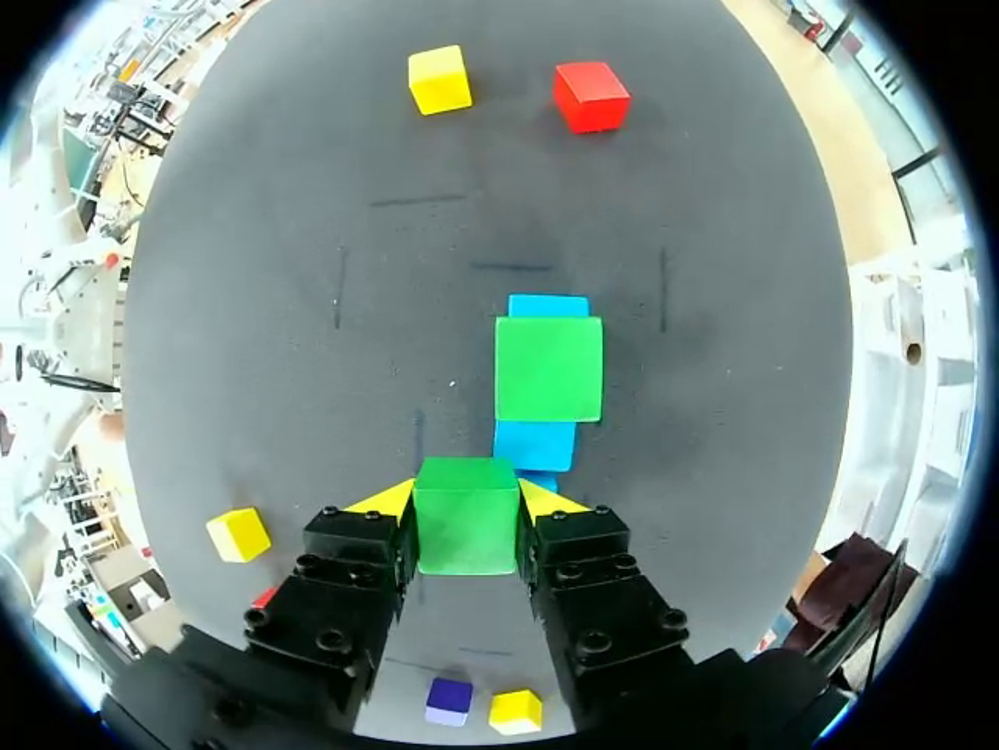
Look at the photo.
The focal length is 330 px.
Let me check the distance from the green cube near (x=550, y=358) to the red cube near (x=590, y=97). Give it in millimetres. 134 millimetres
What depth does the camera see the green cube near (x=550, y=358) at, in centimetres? 8.9 centimetres
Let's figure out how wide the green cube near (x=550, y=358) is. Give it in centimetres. 3.0 centimetres
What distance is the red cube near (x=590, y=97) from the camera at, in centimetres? 11.3 centimetres
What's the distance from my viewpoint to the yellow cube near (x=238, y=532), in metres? 0.148 metres
